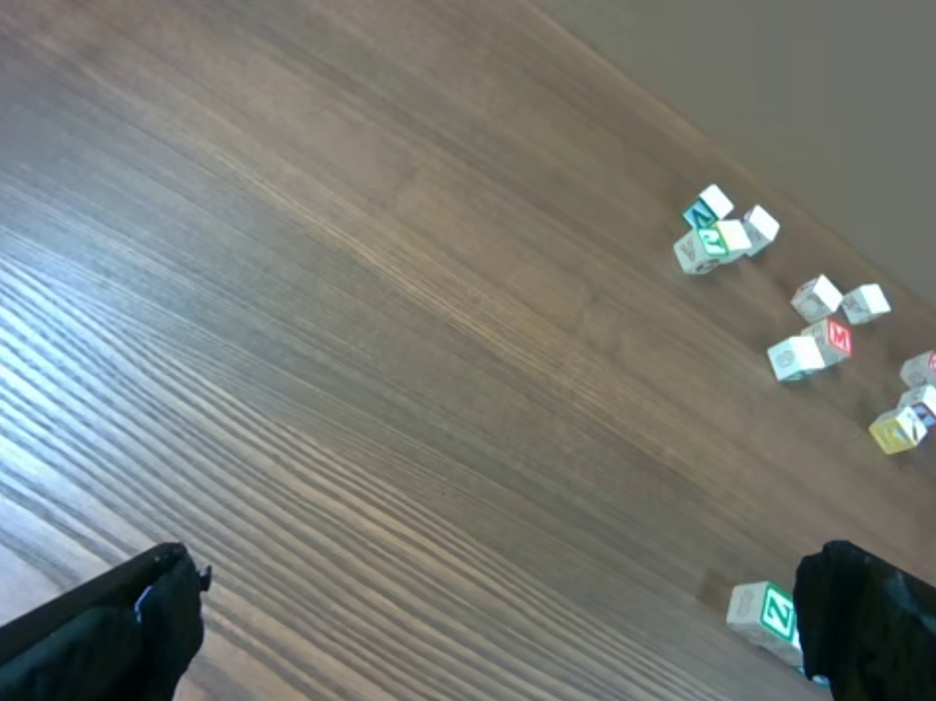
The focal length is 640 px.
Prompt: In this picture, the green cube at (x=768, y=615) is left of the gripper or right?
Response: Right.

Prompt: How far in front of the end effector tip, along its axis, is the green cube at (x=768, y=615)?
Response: 221 millimetres.

